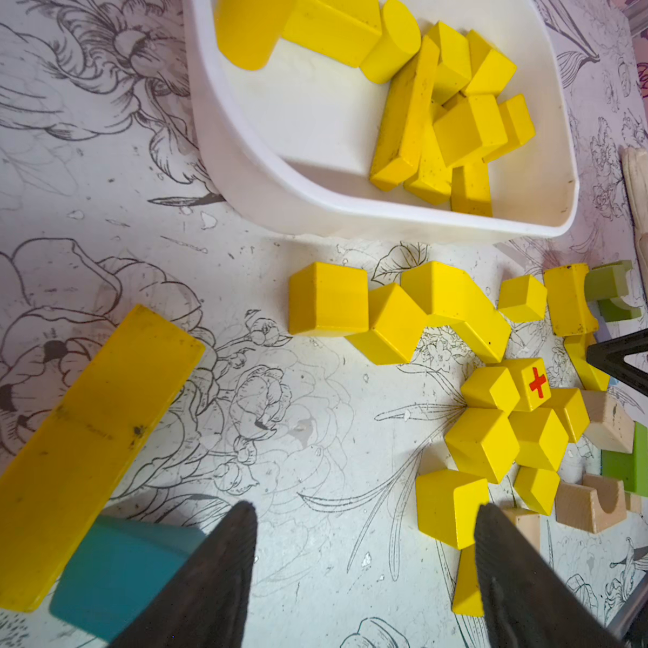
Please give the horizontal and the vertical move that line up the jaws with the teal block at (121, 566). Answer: 0.084 metres to the left, then 0.038 metres down
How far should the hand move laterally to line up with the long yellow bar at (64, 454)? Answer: 0.099 metres to the left
